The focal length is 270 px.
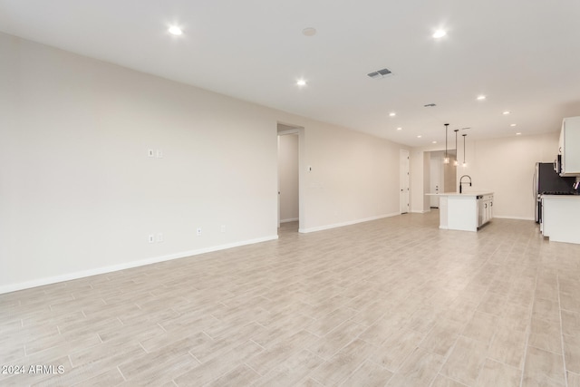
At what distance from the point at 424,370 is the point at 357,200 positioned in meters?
6.84

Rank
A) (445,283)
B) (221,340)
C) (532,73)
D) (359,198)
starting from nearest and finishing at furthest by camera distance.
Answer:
(221,340), (445,283), (532,73), (359,198)

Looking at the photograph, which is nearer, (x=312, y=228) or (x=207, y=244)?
(x=207, y=244)

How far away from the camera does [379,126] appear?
7.55 meters

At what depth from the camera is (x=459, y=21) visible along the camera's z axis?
2697 mm

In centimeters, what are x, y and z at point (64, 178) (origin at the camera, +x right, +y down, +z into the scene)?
(-275, -18, 333)

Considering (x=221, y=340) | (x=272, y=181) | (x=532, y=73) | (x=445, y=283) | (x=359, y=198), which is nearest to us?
(x=221, y=340)

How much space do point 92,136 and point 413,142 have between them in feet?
32.7

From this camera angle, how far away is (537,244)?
5234mm

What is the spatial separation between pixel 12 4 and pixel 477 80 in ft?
18.6

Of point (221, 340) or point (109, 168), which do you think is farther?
point (109, 168)

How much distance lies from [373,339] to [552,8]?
3.34 m

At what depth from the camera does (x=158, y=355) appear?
1.88m

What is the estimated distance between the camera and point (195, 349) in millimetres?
1952

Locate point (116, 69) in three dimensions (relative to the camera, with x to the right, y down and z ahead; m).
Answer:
(-2.36, -1.68, 3.70)

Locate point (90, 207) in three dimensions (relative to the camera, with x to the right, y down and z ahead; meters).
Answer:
(-2.56, 0.17, 3.50)

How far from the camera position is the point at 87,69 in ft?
11.4

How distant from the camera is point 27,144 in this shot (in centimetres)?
310

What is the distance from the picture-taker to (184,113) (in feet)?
14.4

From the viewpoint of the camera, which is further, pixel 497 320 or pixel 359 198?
pixel 359 198

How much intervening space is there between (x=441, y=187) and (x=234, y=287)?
484 inches

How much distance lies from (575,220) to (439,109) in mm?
3293

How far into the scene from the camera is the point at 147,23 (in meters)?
2.76
